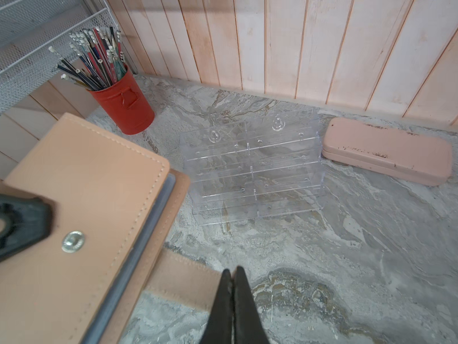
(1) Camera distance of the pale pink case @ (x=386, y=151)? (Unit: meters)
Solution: About 0.293 meters.
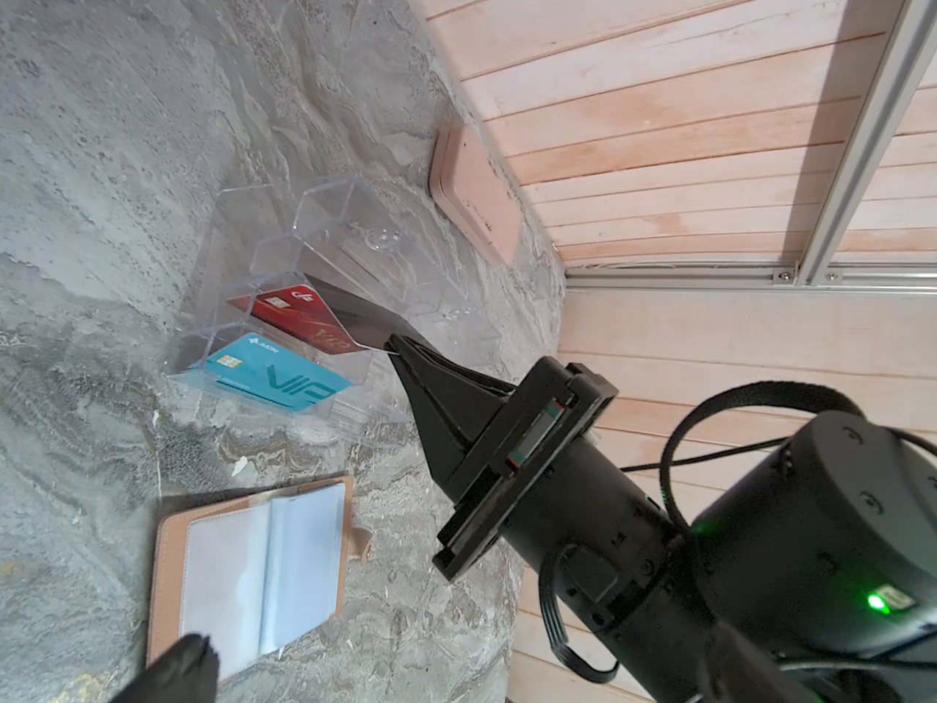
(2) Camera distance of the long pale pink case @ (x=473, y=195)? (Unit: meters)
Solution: About 0.477 meters.
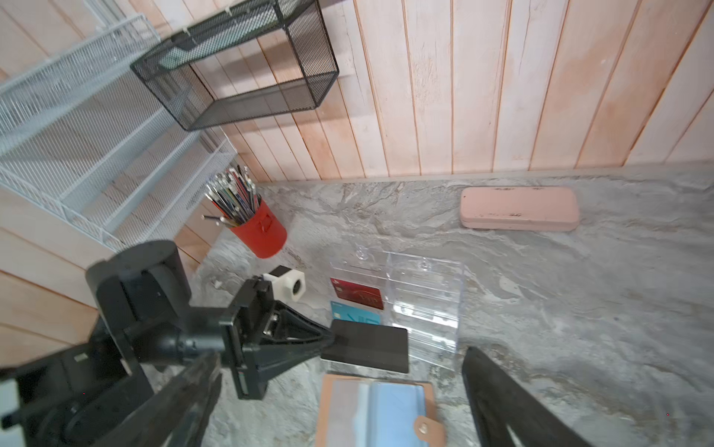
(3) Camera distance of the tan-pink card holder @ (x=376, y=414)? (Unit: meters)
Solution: About 0.340 meters.
